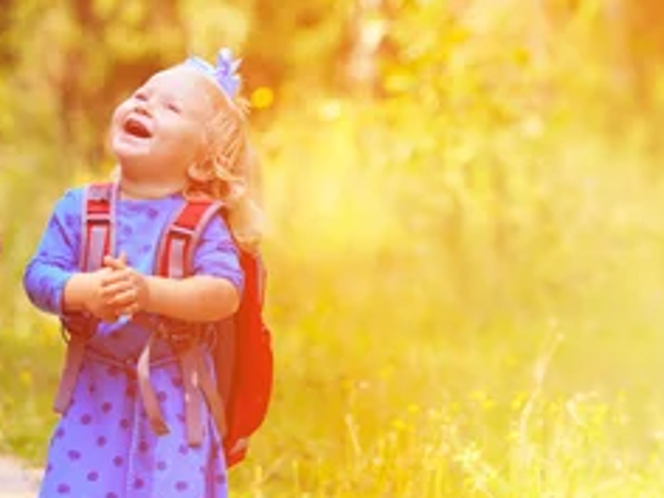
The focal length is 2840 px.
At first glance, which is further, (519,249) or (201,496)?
(519,249)

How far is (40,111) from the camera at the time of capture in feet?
101

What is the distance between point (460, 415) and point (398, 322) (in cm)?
312

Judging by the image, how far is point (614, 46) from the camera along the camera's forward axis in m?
21.4

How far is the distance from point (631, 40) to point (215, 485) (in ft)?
52.7

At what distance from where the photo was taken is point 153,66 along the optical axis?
117 feet

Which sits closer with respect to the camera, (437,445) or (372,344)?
(437,445)

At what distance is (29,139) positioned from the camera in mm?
29220

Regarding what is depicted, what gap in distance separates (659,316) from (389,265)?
1.78 meters

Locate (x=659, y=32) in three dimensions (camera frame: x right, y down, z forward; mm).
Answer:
(2670, -1765, 23059)

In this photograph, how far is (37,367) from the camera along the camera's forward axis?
11.2m

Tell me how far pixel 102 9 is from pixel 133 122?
90.4 feet

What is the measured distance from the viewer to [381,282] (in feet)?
46.0

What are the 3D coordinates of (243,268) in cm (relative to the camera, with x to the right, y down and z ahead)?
(-19, 4, 617)

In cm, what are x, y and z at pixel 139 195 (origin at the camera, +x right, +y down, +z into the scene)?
(-42, -12, 618)

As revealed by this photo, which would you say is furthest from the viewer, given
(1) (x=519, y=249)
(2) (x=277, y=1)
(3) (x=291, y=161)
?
(2) (x=277, y=1)

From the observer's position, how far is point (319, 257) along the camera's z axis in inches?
588

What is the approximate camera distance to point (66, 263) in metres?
6.08

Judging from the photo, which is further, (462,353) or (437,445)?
(462,353)

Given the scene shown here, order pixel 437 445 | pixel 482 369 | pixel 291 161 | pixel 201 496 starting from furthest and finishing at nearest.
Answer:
pixel 291 161, pixel 482 369, pixel 437 445, pixel 201 496

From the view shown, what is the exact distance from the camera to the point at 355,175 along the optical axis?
55.7 ft

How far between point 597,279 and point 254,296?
323 inches

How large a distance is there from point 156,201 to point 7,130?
26289 mm
